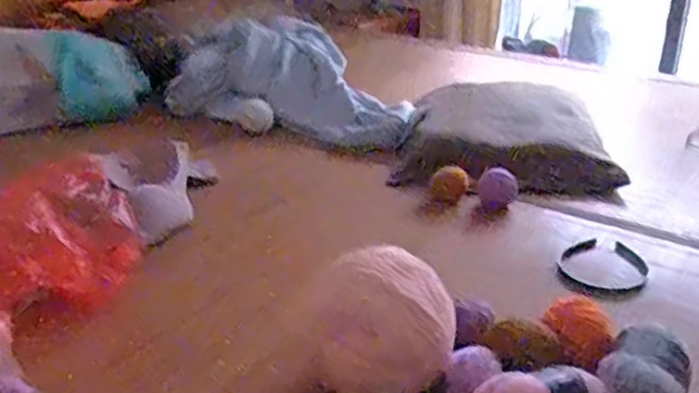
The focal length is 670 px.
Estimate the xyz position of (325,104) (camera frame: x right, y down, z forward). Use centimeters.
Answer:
(-5.1, -20.1, 146.1)

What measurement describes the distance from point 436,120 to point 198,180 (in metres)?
0.478

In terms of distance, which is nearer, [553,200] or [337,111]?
[553,200]

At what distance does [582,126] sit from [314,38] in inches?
30.49

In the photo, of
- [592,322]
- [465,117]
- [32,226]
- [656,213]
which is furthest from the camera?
[465,117]

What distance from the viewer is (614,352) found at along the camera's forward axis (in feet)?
2.162

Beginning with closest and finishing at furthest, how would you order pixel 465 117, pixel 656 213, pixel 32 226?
pixel 32 226
pixel 656 213
pixel 465 117

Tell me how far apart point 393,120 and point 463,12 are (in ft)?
4.551

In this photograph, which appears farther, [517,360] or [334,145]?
[334,145]

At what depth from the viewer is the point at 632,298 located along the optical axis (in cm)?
85.8

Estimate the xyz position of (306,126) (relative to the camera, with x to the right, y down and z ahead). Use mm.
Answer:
(-90, -147, 1408)

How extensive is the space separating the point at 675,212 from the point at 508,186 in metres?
0.274

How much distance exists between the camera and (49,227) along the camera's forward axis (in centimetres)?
81.0

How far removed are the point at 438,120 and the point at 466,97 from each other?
0.253ft

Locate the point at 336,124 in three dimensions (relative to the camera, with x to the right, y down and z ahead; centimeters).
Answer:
(-2.6, -15.0, 140.4)

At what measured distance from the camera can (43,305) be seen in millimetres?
846

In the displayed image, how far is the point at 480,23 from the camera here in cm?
262.6

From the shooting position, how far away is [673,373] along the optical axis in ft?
2.107

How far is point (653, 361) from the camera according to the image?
644 millimetres

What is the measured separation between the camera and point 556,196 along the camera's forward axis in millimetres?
1096

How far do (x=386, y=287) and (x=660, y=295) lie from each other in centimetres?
42.5

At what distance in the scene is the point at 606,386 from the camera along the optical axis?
623 mm

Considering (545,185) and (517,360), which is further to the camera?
(545,185)
